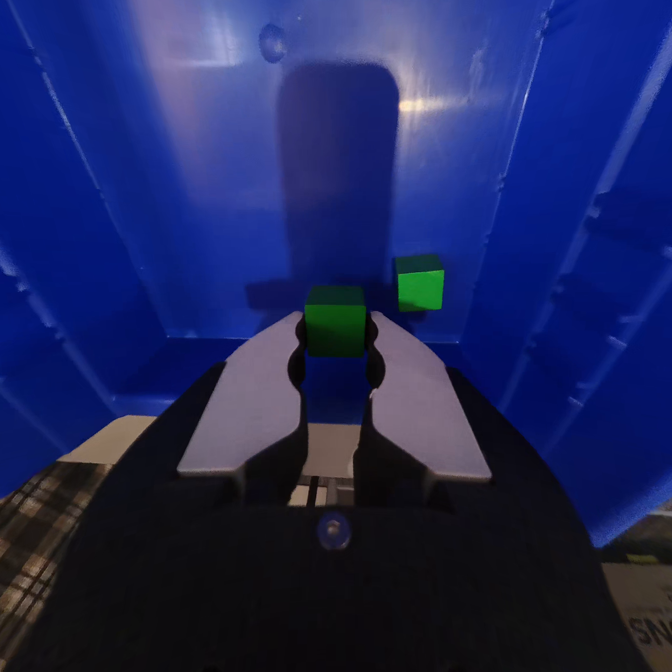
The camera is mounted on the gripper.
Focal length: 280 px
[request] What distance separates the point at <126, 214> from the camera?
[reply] It's 14 cm away.
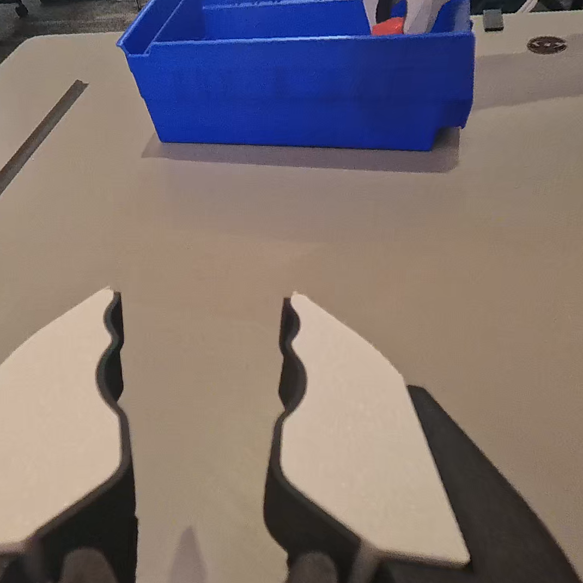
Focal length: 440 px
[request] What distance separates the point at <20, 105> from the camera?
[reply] It's 53 cm away.
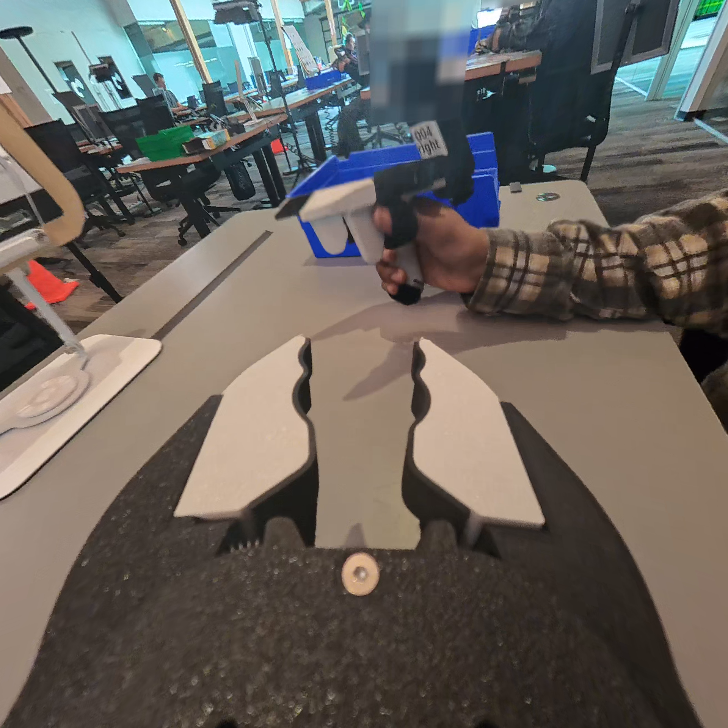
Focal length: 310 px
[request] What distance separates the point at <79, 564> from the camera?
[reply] It's 5 cm away.
